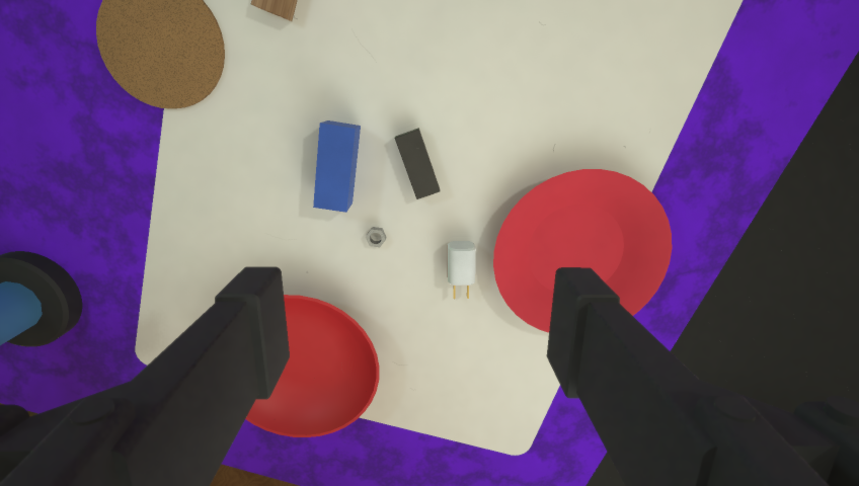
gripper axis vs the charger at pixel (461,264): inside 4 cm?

No.

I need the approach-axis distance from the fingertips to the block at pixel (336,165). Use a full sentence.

Projected onto the approach axis, the distance from the fingertips to the block at pixel (336,165) comes to 25.8 cm.

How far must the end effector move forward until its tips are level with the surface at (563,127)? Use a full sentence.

The axial distance from the jaws to the surface at (563,127) is 28.8 cm.

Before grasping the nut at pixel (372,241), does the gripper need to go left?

Yes.

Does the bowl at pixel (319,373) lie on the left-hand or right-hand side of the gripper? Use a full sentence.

To grasp the bowl at pixel (319,373), the jaws have to slide left.

